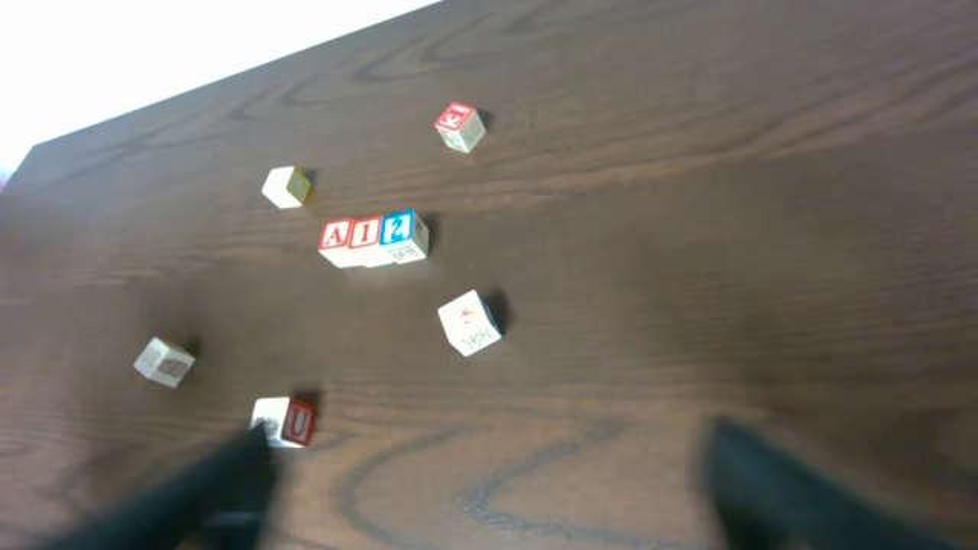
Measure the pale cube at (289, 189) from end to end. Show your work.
Real size ~ 4.2 cm
Edges: (271, 171), (301, 202)
Size in pixels = sqrt((301 - 271)**2 + (202 - 171)**2) = 43 px
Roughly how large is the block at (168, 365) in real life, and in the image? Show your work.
Real size ~ 4.1 cm
Edges: (143, 349), (184, 376)
Size in pixels = sqrt((184 - 143)**2 + (376 - 349)**2) = 49 px
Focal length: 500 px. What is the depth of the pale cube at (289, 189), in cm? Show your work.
Depth = focal length * real size / size in pixels = 500 * 4.2 / 43 = 48.8 cm
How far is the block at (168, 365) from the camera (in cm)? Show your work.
Depth = focal length * real size / size in pixels = 500 * 4.1 / 49 = 41.8 cm
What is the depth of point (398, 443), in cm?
34.2
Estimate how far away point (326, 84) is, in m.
0.608
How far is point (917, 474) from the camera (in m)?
0.237
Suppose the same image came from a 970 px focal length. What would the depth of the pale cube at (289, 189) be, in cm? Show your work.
Depth = focal length * real size / size in pixels = 970 * 4.2 / 43 = 94.7 cm
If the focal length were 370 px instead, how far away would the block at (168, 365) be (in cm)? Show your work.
Depth = focal length * real size / size in pixels = 370 * 4.1 / 49 = 31.0 cm
